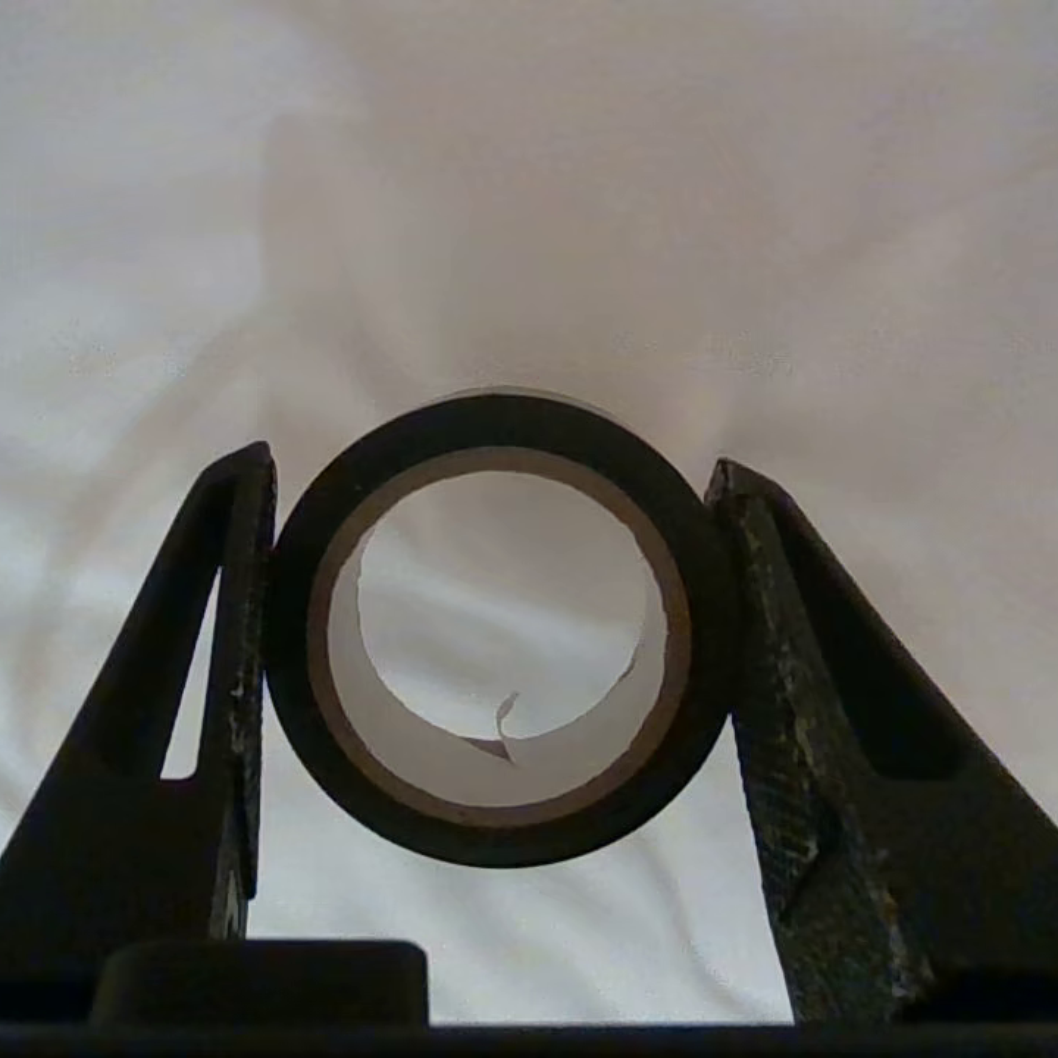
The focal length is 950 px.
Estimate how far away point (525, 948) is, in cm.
17.5
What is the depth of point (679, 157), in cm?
14.0
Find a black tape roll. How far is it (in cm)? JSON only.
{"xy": [495, 823], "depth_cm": 11.5}
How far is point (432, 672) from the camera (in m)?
0.167
